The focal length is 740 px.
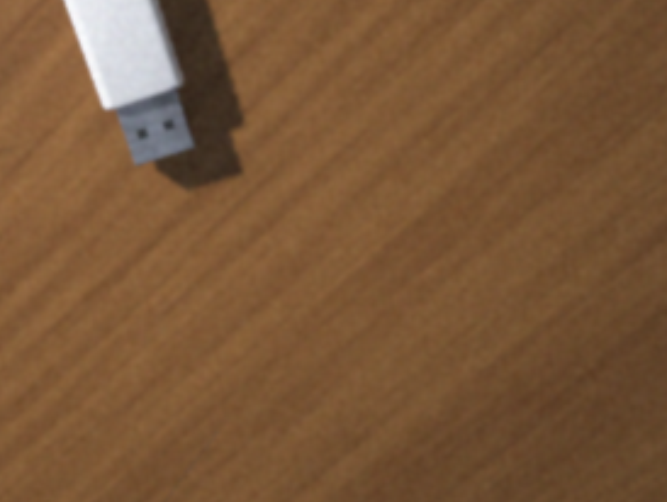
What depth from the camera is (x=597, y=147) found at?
162 mm

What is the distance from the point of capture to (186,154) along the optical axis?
5.76 inches

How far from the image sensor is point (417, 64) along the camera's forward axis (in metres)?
0.149

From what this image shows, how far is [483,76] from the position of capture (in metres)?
0.153

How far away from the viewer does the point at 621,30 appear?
0.508 ft

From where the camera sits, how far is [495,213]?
0.535ft

